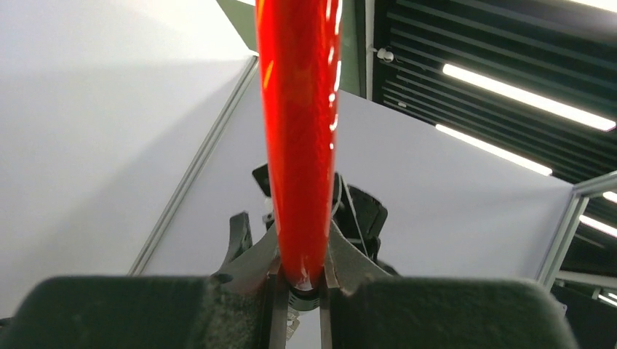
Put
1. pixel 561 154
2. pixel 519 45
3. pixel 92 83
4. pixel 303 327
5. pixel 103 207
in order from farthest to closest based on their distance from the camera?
pixel 561 154, pixel 519 45, pixel 303 327, pixel 103 207, pixel 92 83

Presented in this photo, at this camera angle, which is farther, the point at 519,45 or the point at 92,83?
the point at 519,45

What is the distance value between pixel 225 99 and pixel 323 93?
1.07m

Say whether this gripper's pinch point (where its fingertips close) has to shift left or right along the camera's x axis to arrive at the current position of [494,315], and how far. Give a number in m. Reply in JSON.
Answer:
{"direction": "right", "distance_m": 0.021}

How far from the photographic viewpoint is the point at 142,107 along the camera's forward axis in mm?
778

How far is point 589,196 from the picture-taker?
0.80 metres

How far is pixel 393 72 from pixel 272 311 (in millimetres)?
3064

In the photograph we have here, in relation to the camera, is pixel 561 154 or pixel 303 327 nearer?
pixel 303 327

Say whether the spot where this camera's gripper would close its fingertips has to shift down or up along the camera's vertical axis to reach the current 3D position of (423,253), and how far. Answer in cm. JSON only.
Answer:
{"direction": "down", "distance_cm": 18.9}

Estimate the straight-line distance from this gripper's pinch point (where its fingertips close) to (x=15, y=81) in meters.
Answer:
0.65

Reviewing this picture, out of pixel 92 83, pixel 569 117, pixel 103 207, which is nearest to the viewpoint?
pixel 92 83

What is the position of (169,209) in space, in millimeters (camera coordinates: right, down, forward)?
(-461, 102, 1019)

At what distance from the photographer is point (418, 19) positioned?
6.862ft

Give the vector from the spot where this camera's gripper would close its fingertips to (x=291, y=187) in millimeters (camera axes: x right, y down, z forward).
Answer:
(-2, -17, -84)

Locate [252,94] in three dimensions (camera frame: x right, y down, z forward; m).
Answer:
(-0.196, -0.283, 1.057)

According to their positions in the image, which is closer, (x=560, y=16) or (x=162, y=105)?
(x=162, y=105)

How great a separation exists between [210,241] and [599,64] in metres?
2.32

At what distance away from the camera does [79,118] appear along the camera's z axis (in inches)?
25.49

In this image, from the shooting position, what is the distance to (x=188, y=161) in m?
1.03

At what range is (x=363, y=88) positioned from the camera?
292.6 cm

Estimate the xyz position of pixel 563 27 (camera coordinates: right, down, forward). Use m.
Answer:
(1.388, -0.821, 1.694)

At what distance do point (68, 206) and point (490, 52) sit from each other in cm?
247.8

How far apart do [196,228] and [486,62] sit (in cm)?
221.2

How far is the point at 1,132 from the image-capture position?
0.54 metres

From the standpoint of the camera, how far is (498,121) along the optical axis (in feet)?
9.22

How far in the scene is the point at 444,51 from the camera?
7.607ft

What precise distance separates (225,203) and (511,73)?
220.6cm
